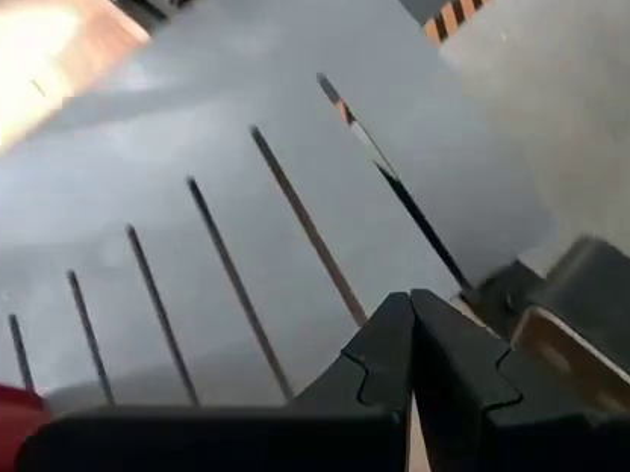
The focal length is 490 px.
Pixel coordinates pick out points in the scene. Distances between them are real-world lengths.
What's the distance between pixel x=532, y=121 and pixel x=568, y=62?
They're about 0.172 meters apart.
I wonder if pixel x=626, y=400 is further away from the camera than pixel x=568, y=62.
No
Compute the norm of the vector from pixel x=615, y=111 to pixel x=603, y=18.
The distance is about 0.248 meters.
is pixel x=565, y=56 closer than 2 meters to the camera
Yes
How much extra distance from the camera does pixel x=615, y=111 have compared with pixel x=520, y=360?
My estimate is 0.866 meters.
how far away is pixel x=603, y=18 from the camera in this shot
I'd say 1.017 meters.
